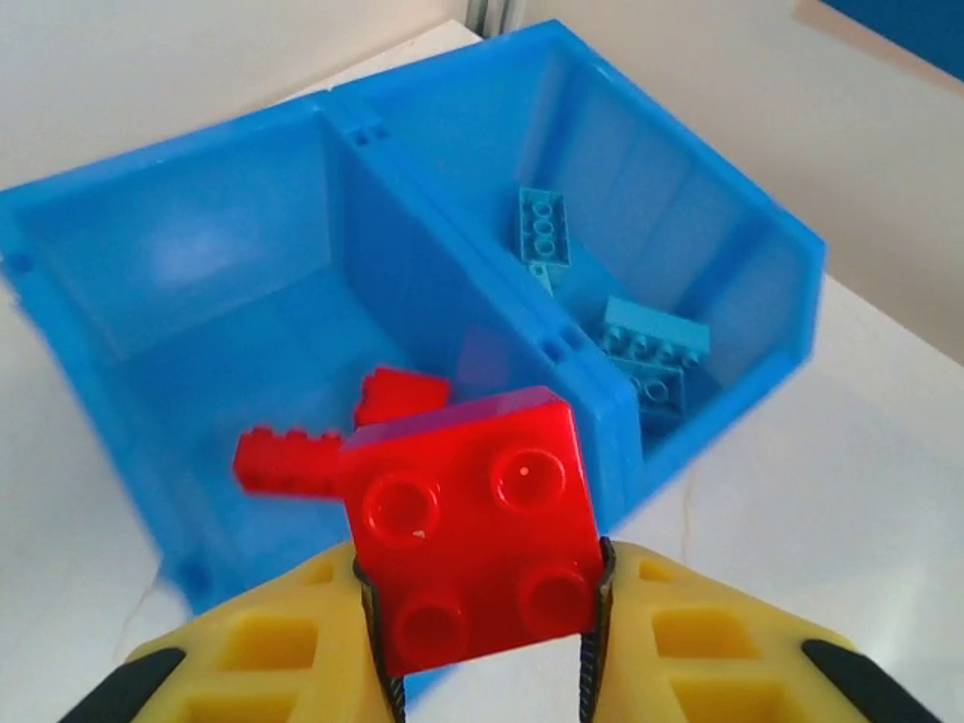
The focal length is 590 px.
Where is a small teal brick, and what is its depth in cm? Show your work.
Pixel: (544, 232)
Opposite edges: (518, 225), (566, 228)
Apparent span = sqrt((566 - 518)**2 + (228 - 225)**2) = 48 px
Real span ~ 3.2 cm
Depth = focal length * real span / apparent span = 590 * 3.2 / 48 = 39.3 cm
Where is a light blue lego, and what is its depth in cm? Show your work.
Pixel: (637, 332)
Opposite edges: (604, 324), (708, 346)
Apparent span = sqrt((708 - 604)**2 + (346 - 324)**2) = 106 px
Real span ~ 6.1 cm
Depth = focal length * real span / apparent span = 590 * 6.1 / 106 = 34.0 cm
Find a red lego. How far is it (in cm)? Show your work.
Pixel: (467, 497)
Opposite edges: (445, 409), (503, 649)
Apparent span = sqrt((503 - 445)**2 + (649 - 409)**2) = 247 px
Real span ~ 3.4 cm
Depth = focal length * real span / apparent span = 590 * 3.4 / 247 = 8.1 cm
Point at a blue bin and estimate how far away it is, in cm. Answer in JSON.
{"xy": [216, 279], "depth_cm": 30.8}
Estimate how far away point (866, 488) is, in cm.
35.1
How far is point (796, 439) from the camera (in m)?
0.360
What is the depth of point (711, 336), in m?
0.355
